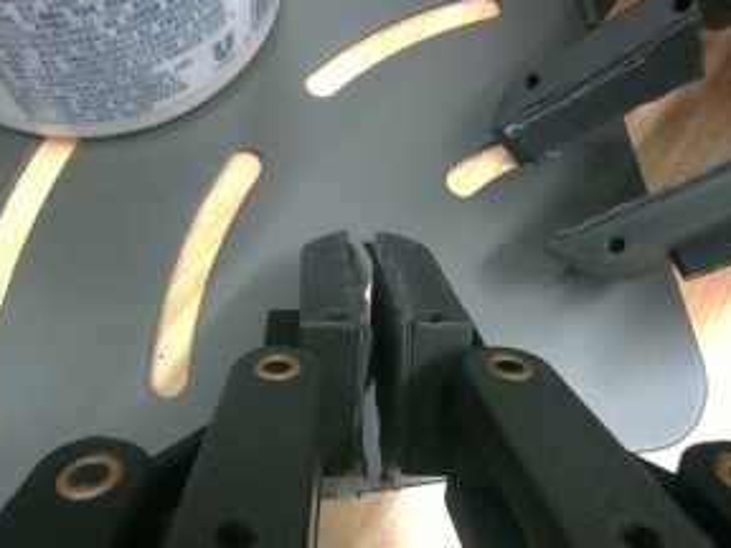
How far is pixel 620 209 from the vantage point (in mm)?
104

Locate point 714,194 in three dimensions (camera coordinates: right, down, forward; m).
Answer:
(0.058, -0.013, 0.097)

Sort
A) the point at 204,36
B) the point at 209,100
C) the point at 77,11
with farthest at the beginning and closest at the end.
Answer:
the point at 209,100
the point at 204,36
the point at 77,11

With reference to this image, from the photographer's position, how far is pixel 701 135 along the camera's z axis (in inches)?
5.63

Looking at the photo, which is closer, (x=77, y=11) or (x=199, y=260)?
(x=77, y=11)

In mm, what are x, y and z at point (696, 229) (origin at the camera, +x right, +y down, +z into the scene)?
(55, -8, 98)

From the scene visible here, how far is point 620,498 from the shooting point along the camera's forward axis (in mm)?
43

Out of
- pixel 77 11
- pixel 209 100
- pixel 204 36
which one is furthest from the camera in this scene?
pixel 209 100

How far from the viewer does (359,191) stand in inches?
4.92

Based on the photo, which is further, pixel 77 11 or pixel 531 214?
pixel 531 214

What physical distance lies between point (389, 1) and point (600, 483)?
0.427ft

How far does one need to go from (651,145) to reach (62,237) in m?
0.139

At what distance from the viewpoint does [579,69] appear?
110mm

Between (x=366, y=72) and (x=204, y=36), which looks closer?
(x=204, y=36)

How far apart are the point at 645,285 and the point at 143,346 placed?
4.30 inches

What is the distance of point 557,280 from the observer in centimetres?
12.6

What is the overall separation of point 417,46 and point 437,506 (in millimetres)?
106

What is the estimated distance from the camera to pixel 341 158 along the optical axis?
0.127m

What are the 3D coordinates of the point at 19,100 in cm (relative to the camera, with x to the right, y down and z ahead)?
(-6.8, -3.4, 10.1)

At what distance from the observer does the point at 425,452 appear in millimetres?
68

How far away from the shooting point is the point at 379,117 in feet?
0.430

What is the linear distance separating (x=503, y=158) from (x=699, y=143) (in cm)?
5.0

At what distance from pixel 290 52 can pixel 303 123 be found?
2.0cm
